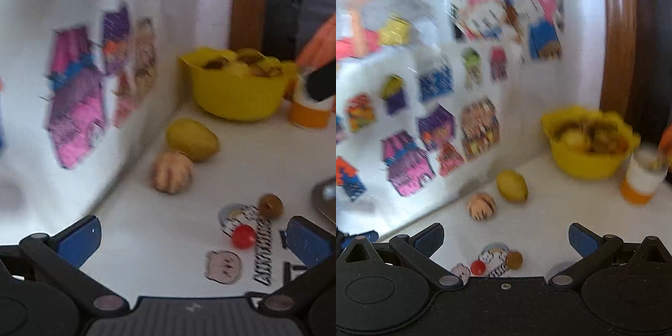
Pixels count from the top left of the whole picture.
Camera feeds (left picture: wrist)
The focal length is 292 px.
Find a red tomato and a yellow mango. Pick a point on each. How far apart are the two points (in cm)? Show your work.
Red tomato: at (243, 236), depth ≈ 26.2 cm
Yellow mango: at (192, 139), depth ≈ 37.5 cm
Difference in the image plane ≈ 10.6 cm
Depth difference = 37.5 − 26.2 = 11.3 cm
Total distance = √(difference in the image plane² + depth difference²) = √(10.6² + 11.3²) = 15.5 cm
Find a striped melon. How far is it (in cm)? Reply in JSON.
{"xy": [172, 177], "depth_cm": 31.6}
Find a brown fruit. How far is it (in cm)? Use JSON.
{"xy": [271, 205], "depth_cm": 29.7}
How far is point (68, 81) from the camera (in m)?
0.206
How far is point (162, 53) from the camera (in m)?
0.409
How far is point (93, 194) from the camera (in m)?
0.265
